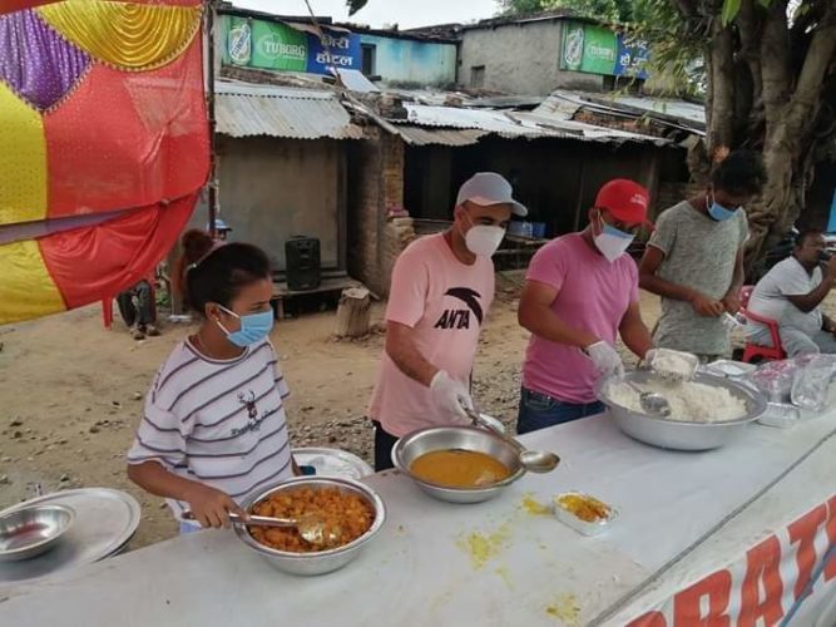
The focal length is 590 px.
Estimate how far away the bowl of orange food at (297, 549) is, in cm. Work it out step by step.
Opposite edges: (235, 523), (383, 523)
Real size: about 33.4 cm
Size in the image = 383 - 235 = 148 px
Depth = focal length * real size / size in the image = 590 * 33.4 / 148 = 133.1 cm
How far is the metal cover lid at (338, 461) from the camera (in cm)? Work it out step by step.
Opposite edges: (294, 458), (371, 467)
Real size: about 36.6 cm
Size in the image = sqrt((371 - 294)^2 + (467 - 458)^2) = 78 px
Depth = focal length * real size / size in the image = 590 * 36.6 / 78 = 276.8 cm
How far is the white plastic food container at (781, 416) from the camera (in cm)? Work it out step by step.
Opposite edges: (761, 414), (800, 418)
Real size: about 13.8 cm
Size in the image = sqrt((800 - 761)^2 + (418 - 414)^2) = 39 px
Depth = focal length * real size / size in the image = 590 * 13.8 / 39 = 208.8 cm
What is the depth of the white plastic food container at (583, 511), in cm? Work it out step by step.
Opposite edges: (555, 497), (607, 527)
Real size: about 15.5 cm
Size in the image = sqrt((607 - 555)^2 + (527 - 497)^2) = 60 px
Depth = focal length * real size / size in the image = 590 * 15.5 / 60 = 152.4 cm
